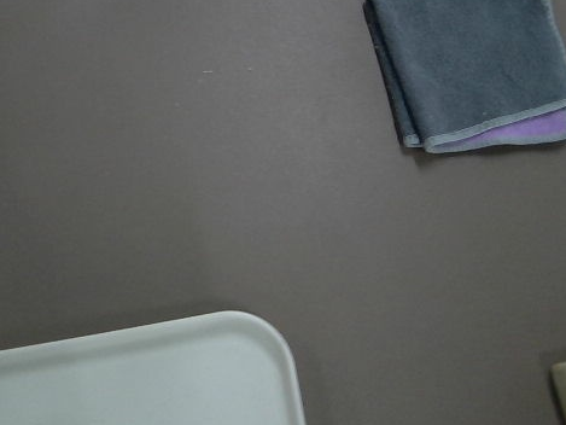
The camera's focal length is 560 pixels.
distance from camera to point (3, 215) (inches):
12.4
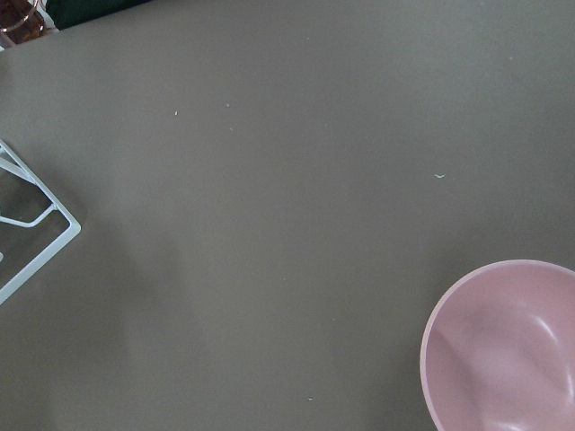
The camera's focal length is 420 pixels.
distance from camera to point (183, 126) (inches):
14.4
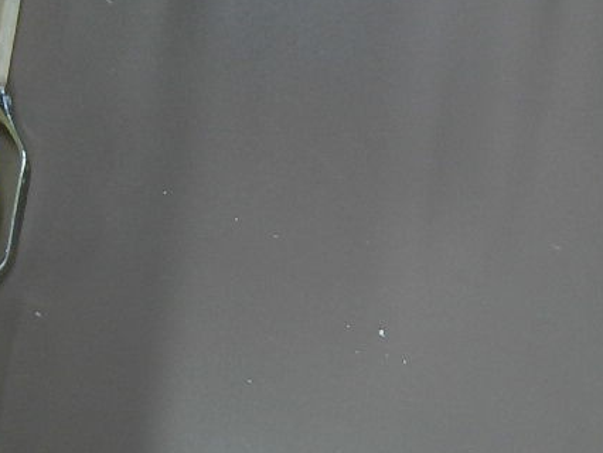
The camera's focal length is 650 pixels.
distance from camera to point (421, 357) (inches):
13.8
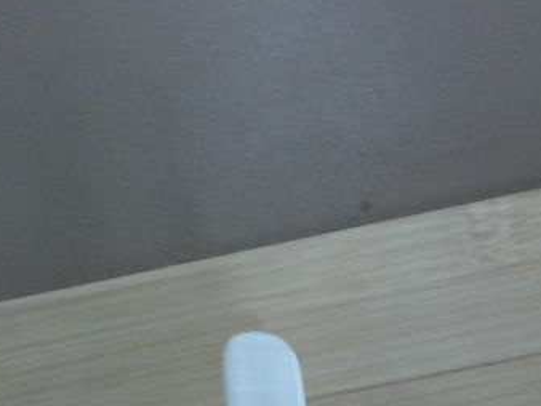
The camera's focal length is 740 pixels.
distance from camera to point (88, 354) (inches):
7.9
